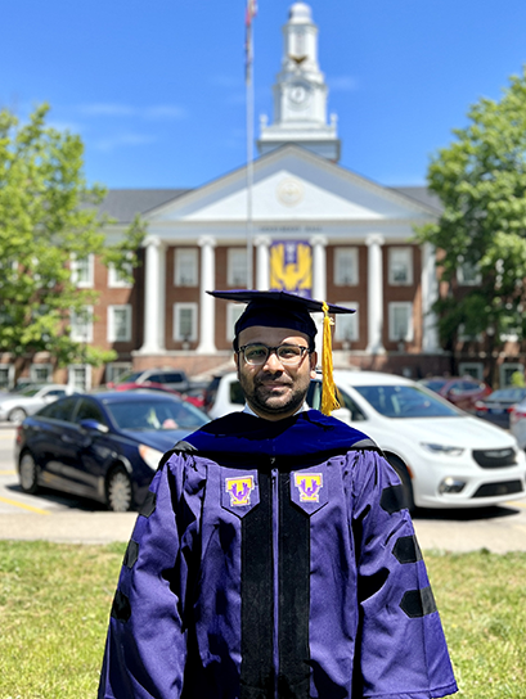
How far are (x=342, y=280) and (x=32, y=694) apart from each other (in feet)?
162

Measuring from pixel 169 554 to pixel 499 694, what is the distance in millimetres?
2784

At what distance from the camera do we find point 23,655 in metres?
4.66

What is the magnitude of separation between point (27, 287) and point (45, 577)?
3435cm

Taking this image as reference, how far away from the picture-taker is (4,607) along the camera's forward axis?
18.4 feet

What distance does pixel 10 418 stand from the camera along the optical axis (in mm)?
33153

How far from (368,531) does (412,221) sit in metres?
49.7

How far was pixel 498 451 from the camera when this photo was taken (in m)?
9.67

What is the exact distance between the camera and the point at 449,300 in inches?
1637

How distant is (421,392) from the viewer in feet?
36.5

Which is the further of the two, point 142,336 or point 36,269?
point 142,336

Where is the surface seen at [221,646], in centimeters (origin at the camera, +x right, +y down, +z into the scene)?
(-10, 76, 211)

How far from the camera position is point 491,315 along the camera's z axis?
37201 millimetres

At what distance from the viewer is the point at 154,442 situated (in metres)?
9.73

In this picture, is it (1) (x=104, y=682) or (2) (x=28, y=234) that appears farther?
(2) (x=28, y=234)

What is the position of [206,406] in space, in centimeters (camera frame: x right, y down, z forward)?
(-95, 96, 1382)

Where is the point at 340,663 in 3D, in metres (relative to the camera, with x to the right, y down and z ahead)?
(0.20, 0.79, 2.09)

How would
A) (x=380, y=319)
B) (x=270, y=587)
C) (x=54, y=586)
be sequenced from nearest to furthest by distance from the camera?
(x=270, y=587) < (x=54, y=586) < (x=380, y=319)

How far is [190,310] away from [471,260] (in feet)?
67.0

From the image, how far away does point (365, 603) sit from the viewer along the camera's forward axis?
2116 millimetres

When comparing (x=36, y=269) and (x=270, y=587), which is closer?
(x=270, y=587)

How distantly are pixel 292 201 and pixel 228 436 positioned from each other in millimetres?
49711

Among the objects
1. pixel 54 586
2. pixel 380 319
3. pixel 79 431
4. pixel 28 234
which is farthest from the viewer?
pixel 380 319
